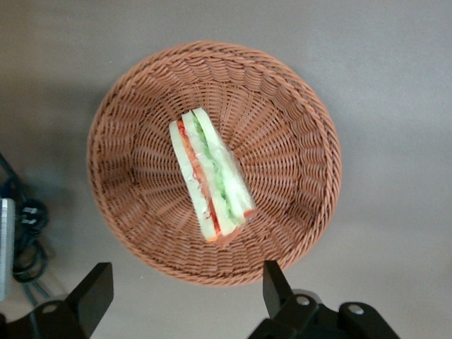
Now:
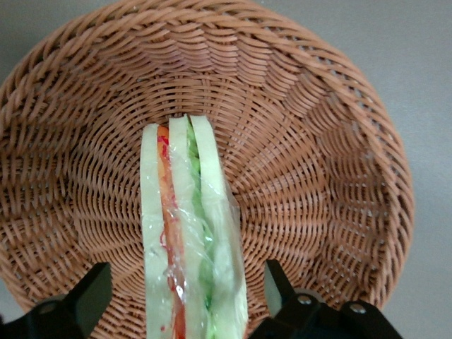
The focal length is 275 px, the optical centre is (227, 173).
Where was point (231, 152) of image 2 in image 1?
[223, 125]
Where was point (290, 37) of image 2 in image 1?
[231, 51]
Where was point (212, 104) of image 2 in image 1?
[203, 100]
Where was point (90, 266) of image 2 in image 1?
[160, 223]
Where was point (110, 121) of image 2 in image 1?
[149, 127]
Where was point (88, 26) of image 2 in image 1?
[128, 78]
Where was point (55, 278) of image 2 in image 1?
[142, 232]
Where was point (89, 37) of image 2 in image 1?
[129, 84]
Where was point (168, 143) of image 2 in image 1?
[184, 128]
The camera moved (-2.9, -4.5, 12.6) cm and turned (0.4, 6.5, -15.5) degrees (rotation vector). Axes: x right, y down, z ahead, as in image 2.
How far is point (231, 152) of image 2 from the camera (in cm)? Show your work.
In image 1: (223, 125)
Lens distortion: small
Without the rotation = (223, 125) rotated by (-0.4, -6.5, 15.5) degrees = (205, 123)
Disparity in y = 123 - 152 = -29 px
Pixels from centre = 123 - 173 = -50 px
Depth = (focal length * move down - pixels from centre * move ahead) / disparity = (275 * (-4.5) - (-50) * 12.6) / (-29) = (-1237.5 - (-630)) / (-29) = -607.5 / (-29) = 20.9 cm
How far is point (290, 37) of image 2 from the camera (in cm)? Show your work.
In image 1: (231, 51)
Lens distortion: small
Without the rotation = (231, 51) rotated by (-0.4, -6.5, 15.5) degrees = (232, 55)
Disparity in x = 232 - 290 = -58 px
Pixels from centre = 232 - 227 = 5 px
Depth = (focal length * move right - pixels from centre * move ahead) / disparity = (275 * (-2.9) - 5 * 12.6) / (-58) = (-797.5 - 63) / (-58) = -860.5 / (-58) = 14.8 cm
